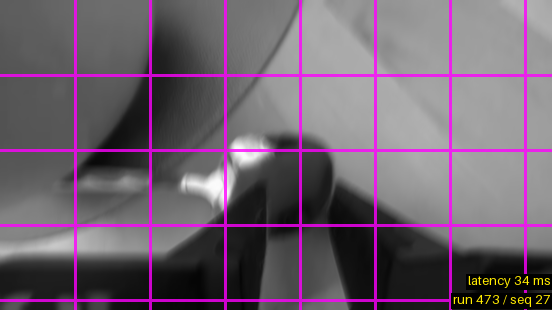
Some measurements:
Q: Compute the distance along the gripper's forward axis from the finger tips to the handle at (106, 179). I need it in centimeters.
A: 3 centimeters
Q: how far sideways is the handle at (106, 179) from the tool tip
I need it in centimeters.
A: Left by 9 centimeters
